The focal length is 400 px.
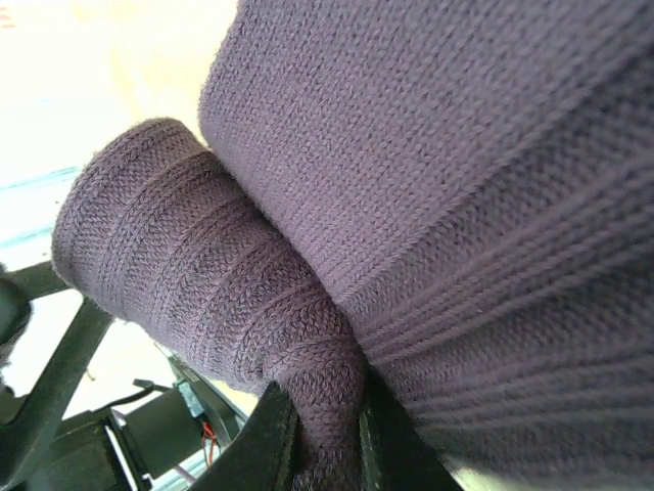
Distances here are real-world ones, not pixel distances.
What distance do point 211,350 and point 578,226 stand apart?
6.5 cm

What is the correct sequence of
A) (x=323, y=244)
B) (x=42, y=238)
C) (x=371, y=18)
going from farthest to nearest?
1. (x=42, y=238)
2. (x=323, y=244)
3. (x=371, y=18)

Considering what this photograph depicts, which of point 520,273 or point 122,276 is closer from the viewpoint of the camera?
point 520,273

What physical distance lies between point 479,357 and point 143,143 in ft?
0.25

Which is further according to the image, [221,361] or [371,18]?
[221,361]

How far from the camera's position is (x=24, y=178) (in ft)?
1.81

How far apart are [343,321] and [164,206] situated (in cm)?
4.2

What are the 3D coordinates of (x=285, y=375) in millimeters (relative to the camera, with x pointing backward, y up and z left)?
(-73, -24, 7)

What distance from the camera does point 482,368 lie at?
0.06m

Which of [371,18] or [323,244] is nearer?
[371,18]

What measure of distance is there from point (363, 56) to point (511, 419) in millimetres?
58

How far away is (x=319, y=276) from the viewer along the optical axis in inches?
3.06

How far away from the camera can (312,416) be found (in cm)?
6.9

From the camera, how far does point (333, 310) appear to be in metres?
0.08

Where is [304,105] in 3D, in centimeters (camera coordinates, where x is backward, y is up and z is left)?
(-6.2, 2.1, 0.3)

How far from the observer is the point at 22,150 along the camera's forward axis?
54.0 centimetres

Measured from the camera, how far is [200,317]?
0.253ft

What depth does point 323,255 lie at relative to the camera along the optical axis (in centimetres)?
7.3

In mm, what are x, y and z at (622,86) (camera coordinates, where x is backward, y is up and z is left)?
(-38, 15, -29)

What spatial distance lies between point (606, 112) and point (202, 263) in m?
0.07

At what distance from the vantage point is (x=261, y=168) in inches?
2.94

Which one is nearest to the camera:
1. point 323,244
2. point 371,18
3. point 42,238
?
point 371,18

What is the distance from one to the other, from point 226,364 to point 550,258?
0.06 metres
